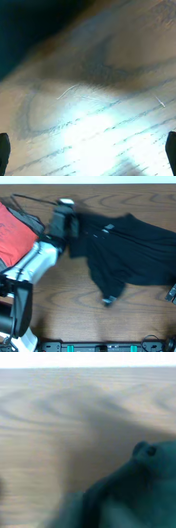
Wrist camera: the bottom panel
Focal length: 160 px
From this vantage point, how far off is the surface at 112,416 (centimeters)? 26.8 centimeters.
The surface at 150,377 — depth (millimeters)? 309 millimeters.
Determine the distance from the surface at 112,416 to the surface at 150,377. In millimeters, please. 125 millimeters.
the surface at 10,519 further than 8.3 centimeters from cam Yes.
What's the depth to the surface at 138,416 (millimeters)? 269 millimeters.
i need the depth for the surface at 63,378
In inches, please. 11.9 inches.
